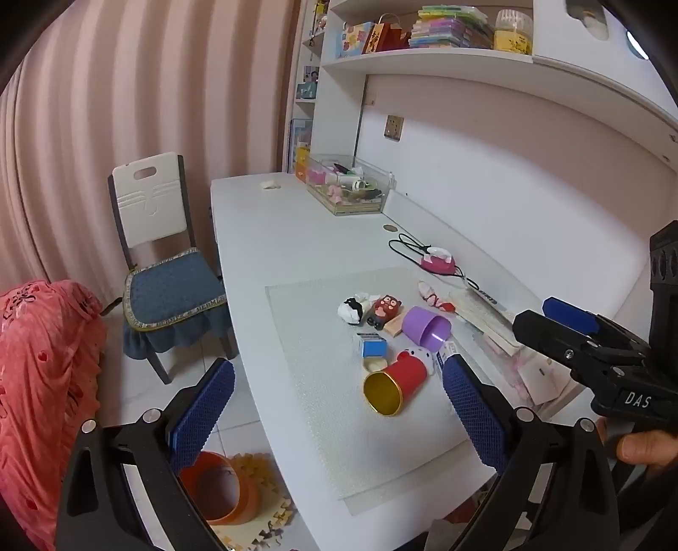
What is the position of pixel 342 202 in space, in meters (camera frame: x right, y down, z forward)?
(0.019, -0.290, 0.817)

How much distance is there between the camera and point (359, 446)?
302 millimetres

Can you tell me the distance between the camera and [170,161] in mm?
842

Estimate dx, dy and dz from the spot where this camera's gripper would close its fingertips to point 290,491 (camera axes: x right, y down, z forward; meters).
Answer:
(-0.055, 0.207, 0.114)

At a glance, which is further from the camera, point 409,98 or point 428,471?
point 409,98

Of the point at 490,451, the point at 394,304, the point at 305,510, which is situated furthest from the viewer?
the point at 394,304

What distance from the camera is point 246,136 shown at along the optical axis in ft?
3.522

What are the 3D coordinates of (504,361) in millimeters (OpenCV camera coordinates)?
(327, 137, 419)

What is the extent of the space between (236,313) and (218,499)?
69.3 cm

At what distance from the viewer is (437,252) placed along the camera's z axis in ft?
2.073

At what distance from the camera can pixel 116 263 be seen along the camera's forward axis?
3.645ft

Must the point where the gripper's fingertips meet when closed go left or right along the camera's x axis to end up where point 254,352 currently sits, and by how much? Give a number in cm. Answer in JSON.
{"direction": "left", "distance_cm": 13.2}

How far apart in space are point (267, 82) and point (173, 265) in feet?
3.198

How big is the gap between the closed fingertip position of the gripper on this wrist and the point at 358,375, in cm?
27.9

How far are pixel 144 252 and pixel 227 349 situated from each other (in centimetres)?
72.8

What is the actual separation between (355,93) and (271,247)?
0.736 meters

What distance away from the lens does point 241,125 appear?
3.360 ft

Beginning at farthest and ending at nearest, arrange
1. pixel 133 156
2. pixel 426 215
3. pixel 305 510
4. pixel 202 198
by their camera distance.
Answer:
pixel 202 198
pixel 133 156
pixel 426 215
pixel 305 510

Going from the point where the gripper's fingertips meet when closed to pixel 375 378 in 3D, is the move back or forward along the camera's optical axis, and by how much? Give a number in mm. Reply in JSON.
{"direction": "forward", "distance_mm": 216}

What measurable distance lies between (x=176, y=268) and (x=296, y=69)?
107.2 centimetres

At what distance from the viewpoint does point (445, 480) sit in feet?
0.865

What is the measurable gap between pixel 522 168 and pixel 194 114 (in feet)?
4.271

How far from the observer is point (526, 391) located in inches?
14.40

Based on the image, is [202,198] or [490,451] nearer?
[490,451]

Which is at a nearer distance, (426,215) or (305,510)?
(305,510)

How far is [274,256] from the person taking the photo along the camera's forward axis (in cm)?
61.4

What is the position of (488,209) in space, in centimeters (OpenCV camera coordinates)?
(37.7, -20.4, 54.5)
